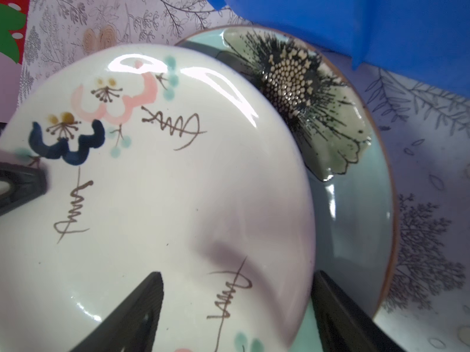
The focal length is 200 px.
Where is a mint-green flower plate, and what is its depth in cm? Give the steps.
Position in the image: (352, 213)
Edges: (240, 25), (392, 271)
Apparent size = √((392 − 240)² + (271 − 25)²) = 289 px
True size ≈ 13.2 cm
Depth = focal length × true size ÷ apparent size = 200 × 13.2 ÷ 289 = 9.1 cm
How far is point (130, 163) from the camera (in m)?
0.131
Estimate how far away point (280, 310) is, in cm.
9.0
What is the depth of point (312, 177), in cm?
10.5
